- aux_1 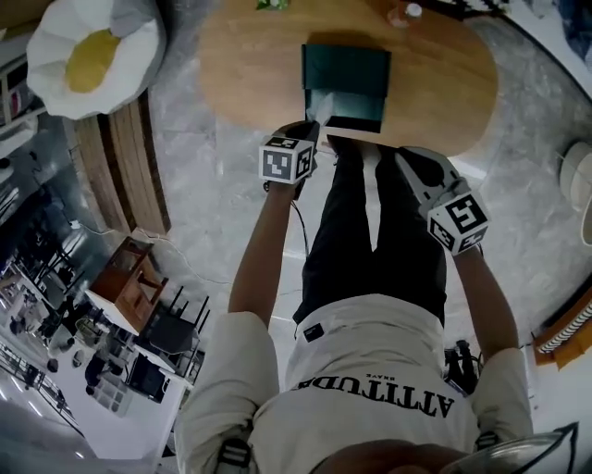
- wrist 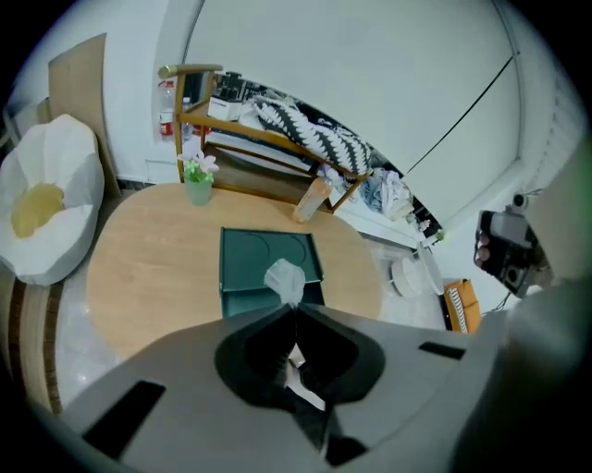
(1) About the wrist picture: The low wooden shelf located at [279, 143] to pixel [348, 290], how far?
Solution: 0.534 metres
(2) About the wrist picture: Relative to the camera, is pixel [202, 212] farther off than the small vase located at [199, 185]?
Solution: Yes
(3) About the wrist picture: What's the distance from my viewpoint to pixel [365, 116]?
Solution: 0.658 metres
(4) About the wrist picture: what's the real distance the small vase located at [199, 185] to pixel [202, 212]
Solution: 0.090 metres
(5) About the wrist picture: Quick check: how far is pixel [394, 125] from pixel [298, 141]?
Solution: 0.893 metres
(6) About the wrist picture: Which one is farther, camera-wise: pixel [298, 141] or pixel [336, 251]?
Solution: Pixel [336, 251]
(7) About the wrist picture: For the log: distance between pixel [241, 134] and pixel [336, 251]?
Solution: 0.952 metres
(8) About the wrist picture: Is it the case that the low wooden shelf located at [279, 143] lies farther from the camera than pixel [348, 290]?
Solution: No
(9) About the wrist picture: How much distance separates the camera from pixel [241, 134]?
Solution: 0.792 metres
